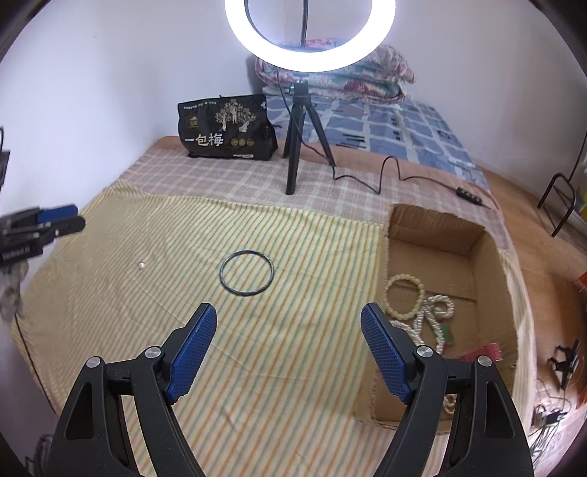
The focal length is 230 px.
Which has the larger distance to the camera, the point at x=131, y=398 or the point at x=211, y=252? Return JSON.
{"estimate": "point at x=211, y=252"}
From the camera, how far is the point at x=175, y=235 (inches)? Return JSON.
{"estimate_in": 12.9}
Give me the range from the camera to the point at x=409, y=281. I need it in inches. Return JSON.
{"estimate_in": 10.2}
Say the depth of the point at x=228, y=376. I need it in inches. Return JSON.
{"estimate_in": 7.8}
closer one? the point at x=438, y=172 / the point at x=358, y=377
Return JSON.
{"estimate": "point at x=358, y=377"}
